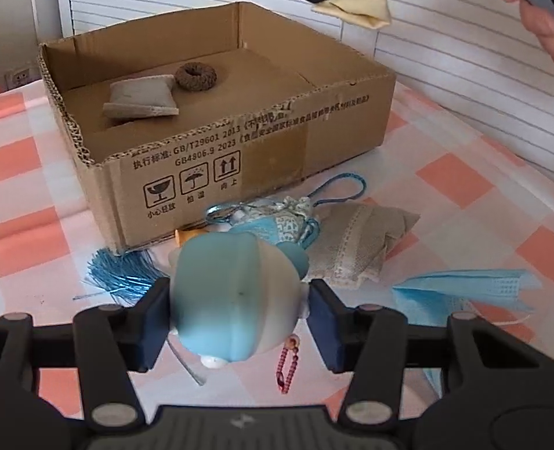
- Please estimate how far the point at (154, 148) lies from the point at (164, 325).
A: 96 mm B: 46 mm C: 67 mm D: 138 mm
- D: 138 mm
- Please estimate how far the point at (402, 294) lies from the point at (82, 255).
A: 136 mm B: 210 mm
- B: 210 mm
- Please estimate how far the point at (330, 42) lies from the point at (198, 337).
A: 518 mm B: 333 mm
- B: 333 mm
